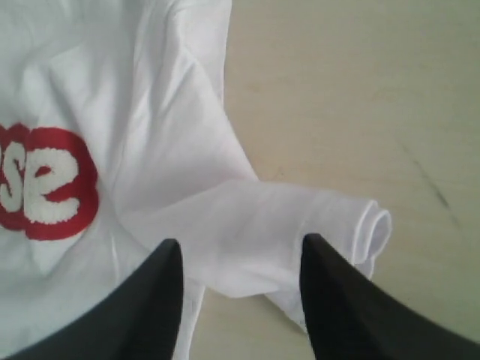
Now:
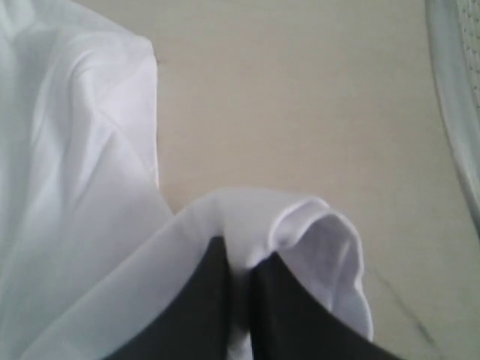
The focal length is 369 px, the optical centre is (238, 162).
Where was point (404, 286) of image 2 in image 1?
[431, 164]
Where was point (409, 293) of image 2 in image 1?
[434, 170]
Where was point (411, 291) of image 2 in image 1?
[436, 168]
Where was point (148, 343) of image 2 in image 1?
on the gripper
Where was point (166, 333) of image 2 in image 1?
on the gripper
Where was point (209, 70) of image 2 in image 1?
out of view
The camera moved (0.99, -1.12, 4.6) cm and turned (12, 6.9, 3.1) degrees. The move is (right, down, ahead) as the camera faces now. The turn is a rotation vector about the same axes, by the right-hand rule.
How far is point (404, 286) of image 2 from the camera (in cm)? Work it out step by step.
In image 1: (431, 164)
Lens distortion: small
With the camera's turn undone = (431, 164) rotated by (-12, -6.9, -3.1) degrees = (382, 231)
Disparity in y = 231 - 286 = -55 px
Pixels from centre = 231 - 162 = 69 px
Depth = (focal length · move down - pixels from centre · move ahead) / disparity = (369 · (-1.12) - 69 · 4.6) / (-55) = (-413.28 - 317.4) / (-55) = -730.68 / (-55) = 13.3 cm
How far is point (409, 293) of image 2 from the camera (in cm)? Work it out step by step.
In image 1: (434, 170)
Lens distortion: small
With the camera's turn undone = (434, 170) rotated by (-12, -6.9, -3.1) degrees = (386, 237)
Disparity in y = 237 - 293 = -56 px
Pixels from centre = 237 - 162 = 75 px
Depth = (focal length · move down - pixels from centre · move ahead) / disparity = (369 · (-1.12) - 75 · 4.6) / (-56) = (-413.28 - 345) / (-56) = -758.28 / (-56) = 13.5 cm
